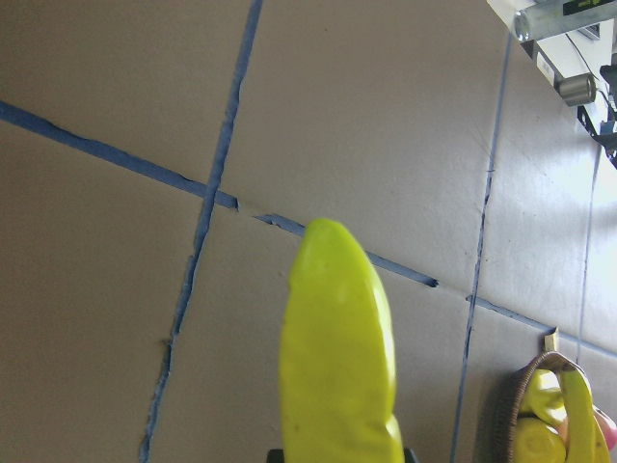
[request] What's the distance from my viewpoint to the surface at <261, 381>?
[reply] Roughly 365 mm.
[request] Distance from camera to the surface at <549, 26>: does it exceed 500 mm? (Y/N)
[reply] Y.
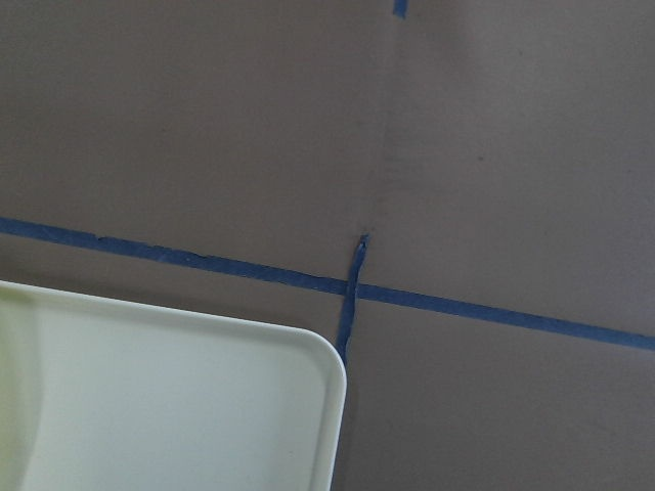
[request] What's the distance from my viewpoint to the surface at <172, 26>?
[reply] Roughly 329 mm.
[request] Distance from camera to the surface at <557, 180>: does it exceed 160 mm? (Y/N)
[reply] Y.
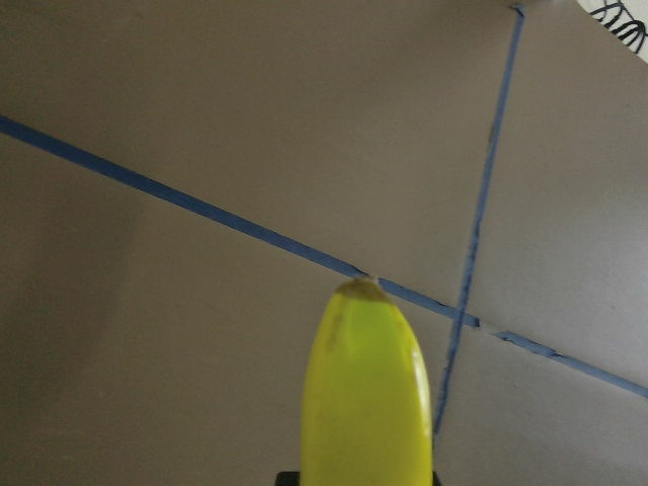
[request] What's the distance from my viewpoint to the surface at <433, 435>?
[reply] Roughly 401 mm.
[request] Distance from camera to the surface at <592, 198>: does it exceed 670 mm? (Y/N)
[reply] N.
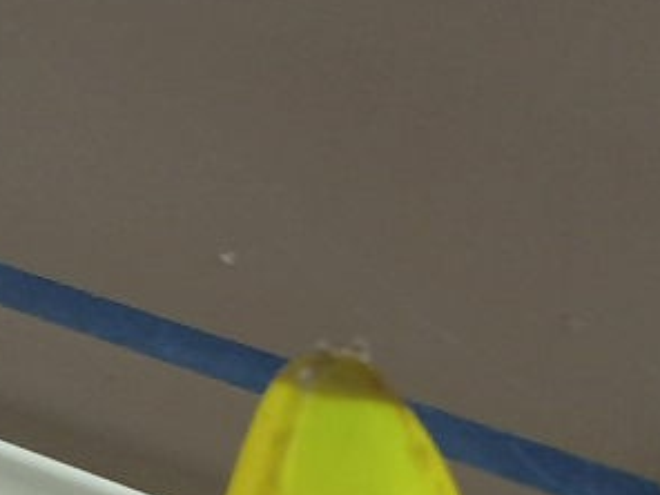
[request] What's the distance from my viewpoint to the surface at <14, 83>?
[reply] Roughly 262 mm.
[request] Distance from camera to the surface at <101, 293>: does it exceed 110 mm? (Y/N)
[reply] Y.
